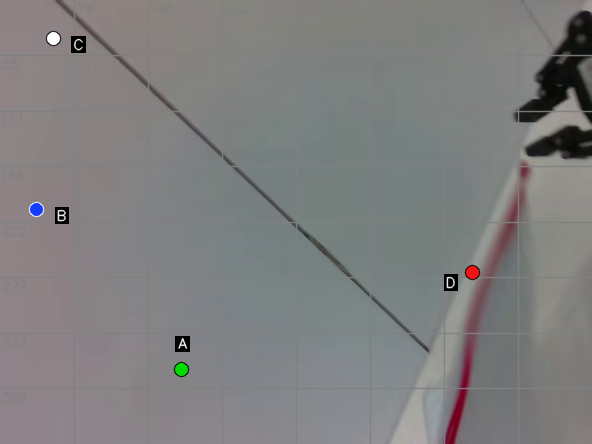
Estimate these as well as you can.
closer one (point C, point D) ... Point C.
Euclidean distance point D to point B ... 383 millimeters.
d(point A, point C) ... 226 millimeters.
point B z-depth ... 334 millimeters.
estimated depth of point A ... 384 millimeters.
